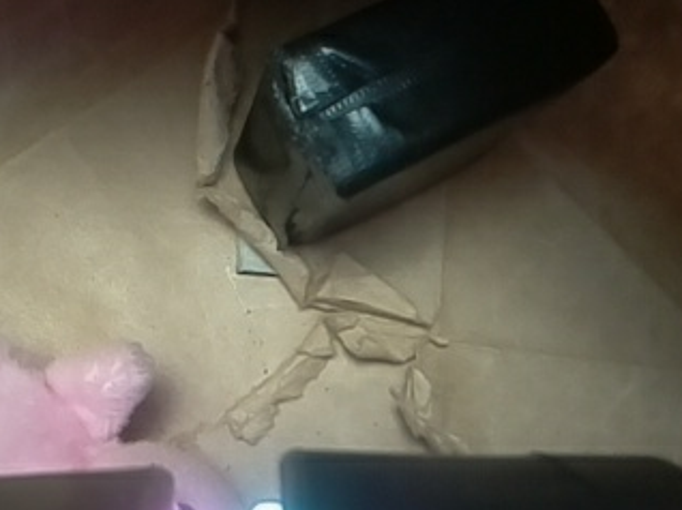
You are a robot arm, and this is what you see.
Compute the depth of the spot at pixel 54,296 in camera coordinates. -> 4.9 in
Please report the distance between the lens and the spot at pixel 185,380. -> 5.0 in
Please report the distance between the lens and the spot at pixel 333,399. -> 5.1 in
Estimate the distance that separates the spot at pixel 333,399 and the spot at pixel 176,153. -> 2.2 in
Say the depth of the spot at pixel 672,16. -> 5.1 in
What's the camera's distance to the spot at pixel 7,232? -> 5.0 in
